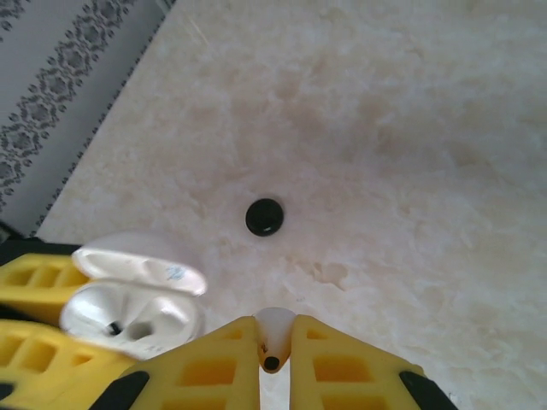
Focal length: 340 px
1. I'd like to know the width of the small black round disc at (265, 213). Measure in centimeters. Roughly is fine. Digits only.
5
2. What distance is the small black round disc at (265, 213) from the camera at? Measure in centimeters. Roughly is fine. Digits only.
41
